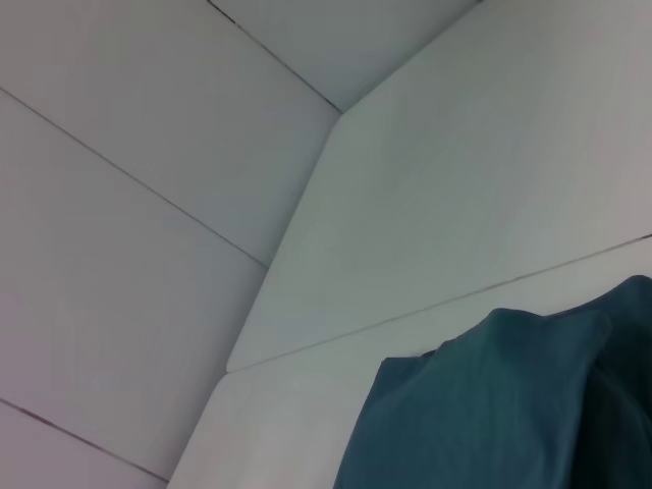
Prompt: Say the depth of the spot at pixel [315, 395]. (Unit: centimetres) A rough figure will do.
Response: 69 cm

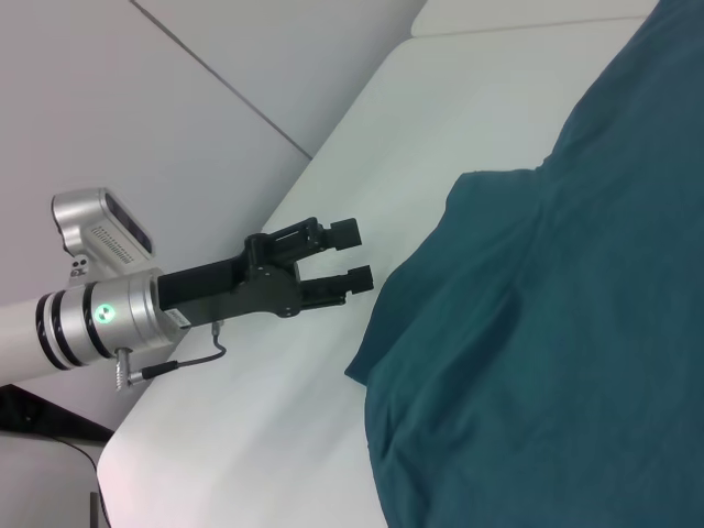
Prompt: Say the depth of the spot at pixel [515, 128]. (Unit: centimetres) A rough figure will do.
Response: 53 cm

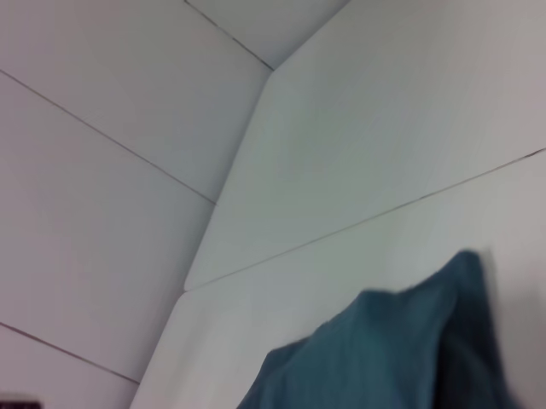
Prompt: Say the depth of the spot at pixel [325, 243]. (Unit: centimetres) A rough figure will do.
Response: 62 cm

